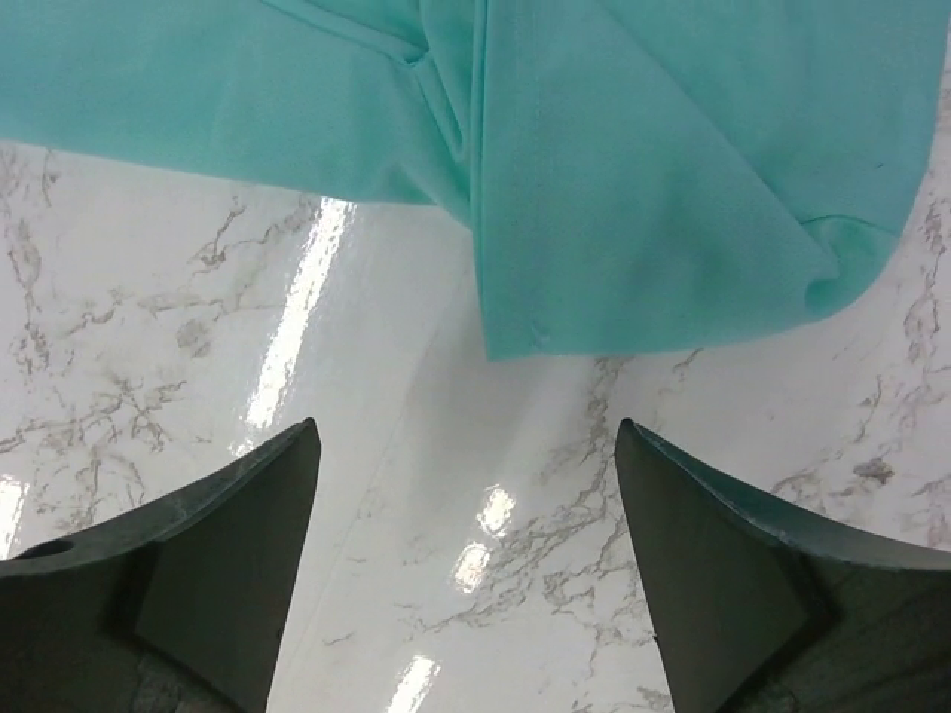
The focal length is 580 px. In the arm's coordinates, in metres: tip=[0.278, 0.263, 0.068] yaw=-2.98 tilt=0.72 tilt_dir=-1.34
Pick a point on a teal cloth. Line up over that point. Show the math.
Teal cloth: pixel (678, 174)
Spot straight below the gripper: (476, 392)
Offset right in the picture ~ 0.066 m
Offset up in the picture ~ 0.073 m
Picture right, in the arm's axes = (cos(yaw), sin(yaw)) = (cos(-2.98), sin(-2.98)) = (-0.987, -0.161)
Picture up, in the arm's axes = (-sin(yaw), cos(yaw)) = (0.161, -0.987)
Move = offset right * picture right + offset up * picture up = 0.066 * (-0.987, -0.161) + 0.073 * (0.161, -0.987) = (-0.053, -0.083) m
New position = tip + move = (0.278, 0.263) + (-0.053, -0.083) = (0.225, 0.180) m
Length of the move = sqrt((-0.053)**2 + (-0.083)**2) = 0.098 m
Lined up already (within 0.02 m)? 0.098 >= 0.02, so no
